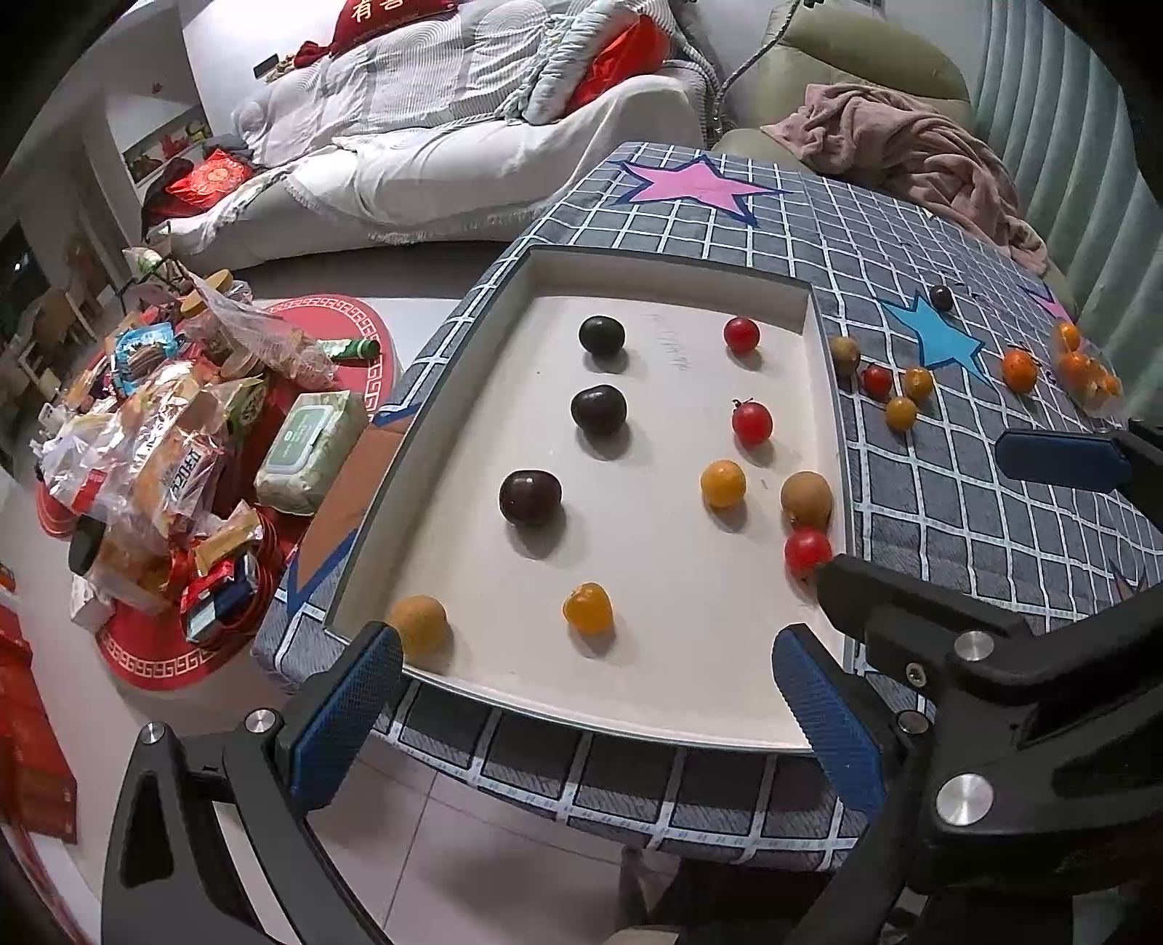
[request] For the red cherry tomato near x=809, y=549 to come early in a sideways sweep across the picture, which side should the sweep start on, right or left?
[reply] right
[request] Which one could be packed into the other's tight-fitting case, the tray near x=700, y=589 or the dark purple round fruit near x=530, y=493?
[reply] the dark purple round fruit
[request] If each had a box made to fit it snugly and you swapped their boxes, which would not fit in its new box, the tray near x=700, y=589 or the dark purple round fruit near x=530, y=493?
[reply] the tray
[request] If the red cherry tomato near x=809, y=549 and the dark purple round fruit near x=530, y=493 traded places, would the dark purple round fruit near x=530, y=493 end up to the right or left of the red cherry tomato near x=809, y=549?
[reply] right
